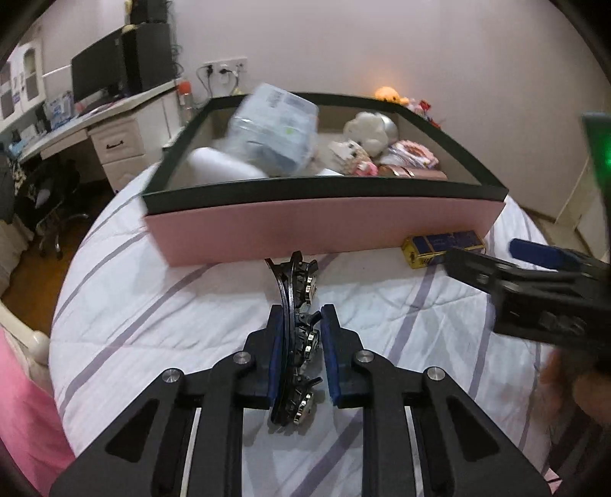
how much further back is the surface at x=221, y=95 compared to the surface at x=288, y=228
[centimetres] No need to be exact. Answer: About 91 cm
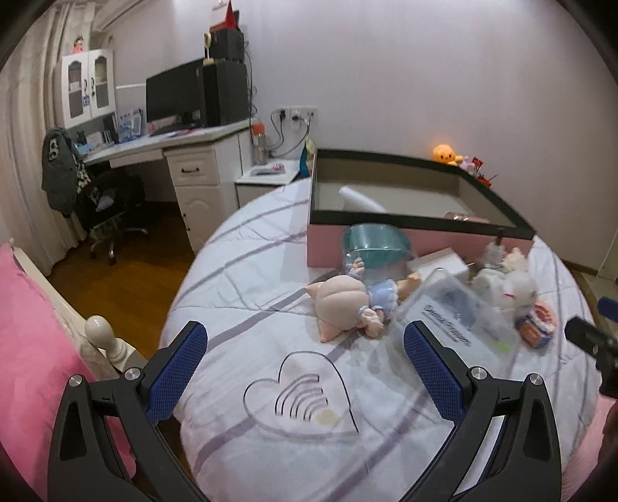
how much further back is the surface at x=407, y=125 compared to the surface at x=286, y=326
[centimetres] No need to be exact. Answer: About 96 cm
